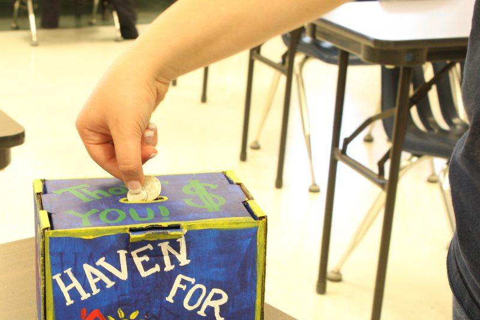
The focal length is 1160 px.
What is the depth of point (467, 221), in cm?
118.7
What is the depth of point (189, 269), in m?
1.280
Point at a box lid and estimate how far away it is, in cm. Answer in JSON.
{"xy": [162, 210], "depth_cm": 129.7}
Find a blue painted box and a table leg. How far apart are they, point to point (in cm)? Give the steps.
Blue painted box: pixel (148, 271), depth ~ 127.7 cm
Table leg: pixel (391, 198), depth ~ 244.5 cm
Difference in the image plane ~ 55.4 cm
Depth difference = 244.5 - 127.7 = 116.8 cm
Straight-line distance = sqrt(difference in the image plane**2 + depth difference**2) = sqrt(55.4**2 + 116.8**2) = 129.3 cm
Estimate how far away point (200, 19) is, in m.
1.267
